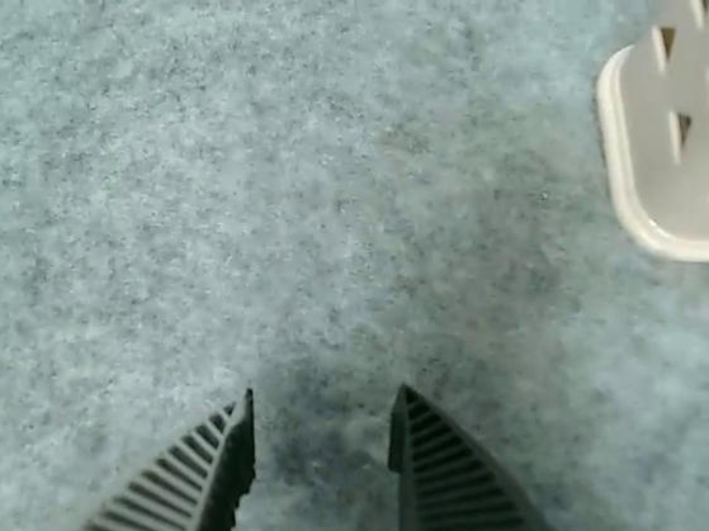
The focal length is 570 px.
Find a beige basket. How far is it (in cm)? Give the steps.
Position in the image: (653, 83)
Edges: (653, 27), (653, 250)
Span in the image = 250 − 27 = 223 px
Actual span ≈ 6.3 cm
Distance from the camera = focal length × actual span / span in the image = 570 × 6.3 / 223 = 16.1 cm
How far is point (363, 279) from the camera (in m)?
0.167
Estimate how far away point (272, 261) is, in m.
0.169
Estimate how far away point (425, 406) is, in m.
0.117
